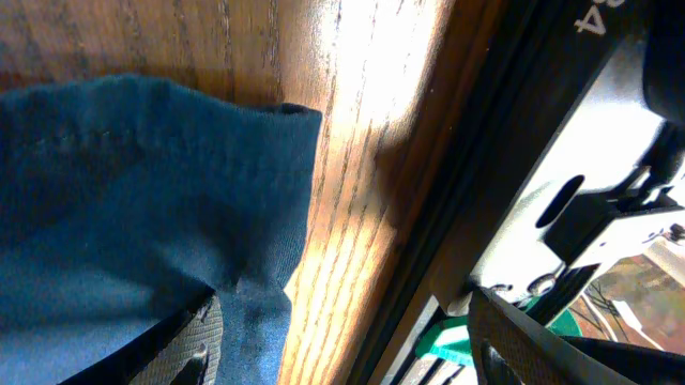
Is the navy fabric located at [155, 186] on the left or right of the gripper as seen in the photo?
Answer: left
